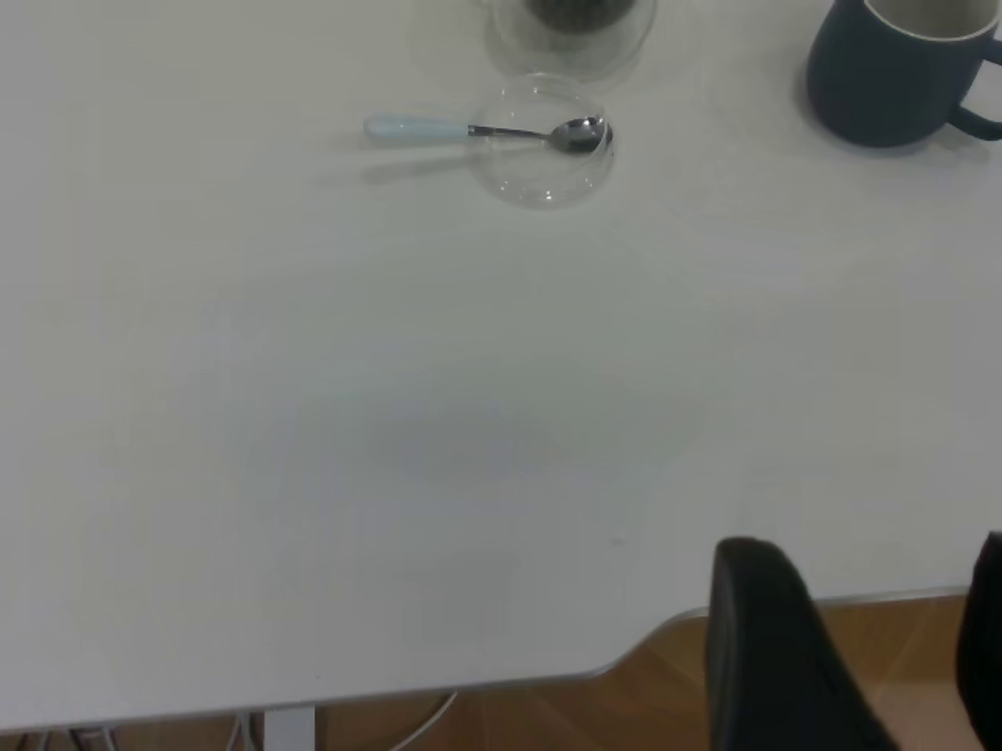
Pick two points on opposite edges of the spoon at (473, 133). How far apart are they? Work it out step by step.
True size ~ 14.3 cm
Edge pixels: (365, 132), (603, 136)
Apparent size = sqrt((603 - 365)**2 + (136 - 132)**2) = 238 px
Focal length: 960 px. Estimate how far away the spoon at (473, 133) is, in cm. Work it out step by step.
Depth = focal length * true size / apparent size = 960 * 14.3 / 238 = 57.7 cm
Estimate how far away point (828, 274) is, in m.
0.547
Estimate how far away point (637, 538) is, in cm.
48.2
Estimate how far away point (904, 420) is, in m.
0.512
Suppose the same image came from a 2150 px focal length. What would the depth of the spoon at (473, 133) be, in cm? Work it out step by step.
Depth = focal length * true size / apparent size = 2150 * 14.3 / 238 = 129.2 cm
